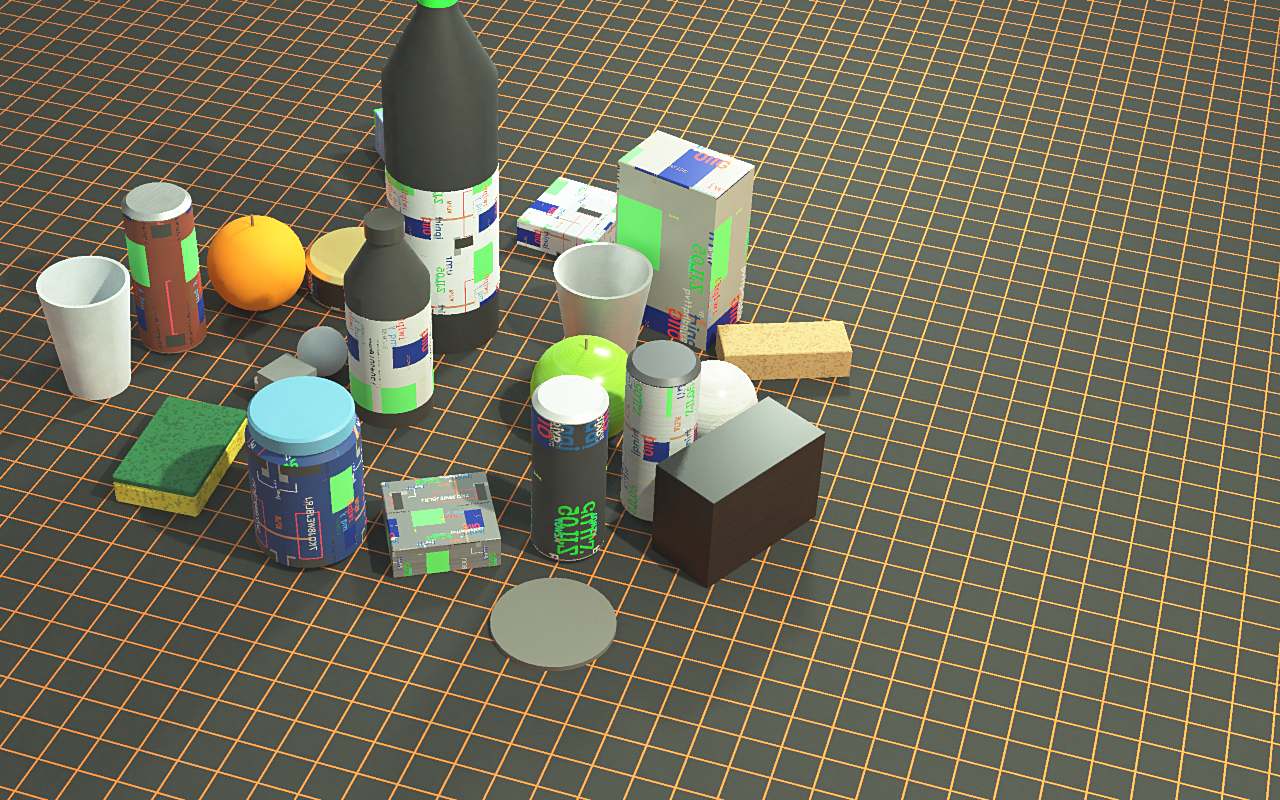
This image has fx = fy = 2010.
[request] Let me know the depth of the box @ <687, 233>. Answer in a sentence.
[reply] The distance from the camera to the box @ <687, 233> is 1.59 m.
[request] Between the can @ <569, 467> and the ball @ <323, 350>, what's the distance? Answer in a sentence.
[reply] A string stretched from the can @ <569, 467> to the ball @ <323, 350> would measure 0.29 m.
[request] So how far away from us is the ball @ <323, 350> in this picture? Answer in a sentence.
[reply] The ball @ <323, 350> appears at a camera distance of 1.57 m.
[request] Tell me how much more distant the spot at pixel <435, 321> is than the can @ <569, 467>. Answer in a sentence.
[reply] How much farther the spot at pixel <435, 321> is than the can @ <569, 467> from the camera: 0.23 m.
